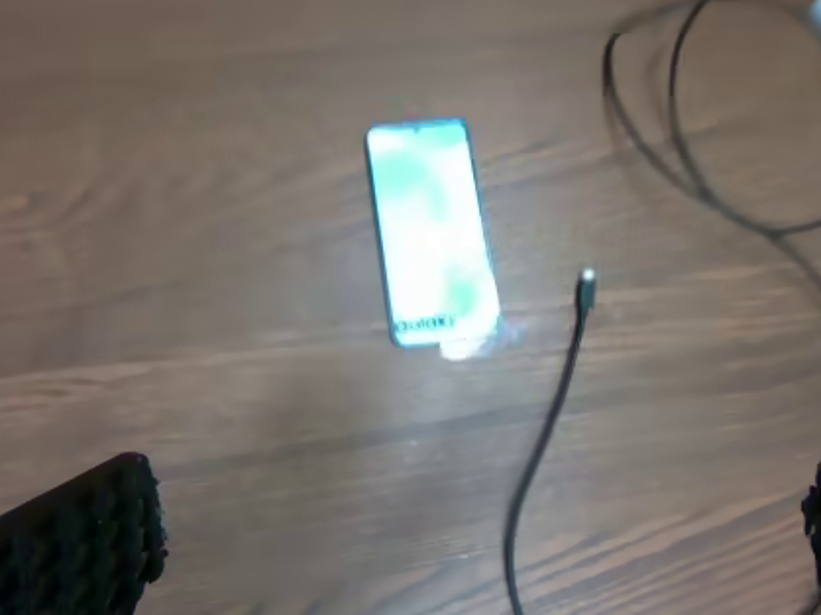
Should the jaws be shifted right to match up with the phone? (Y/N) N
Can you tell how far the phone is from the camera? Around 45.4 cm
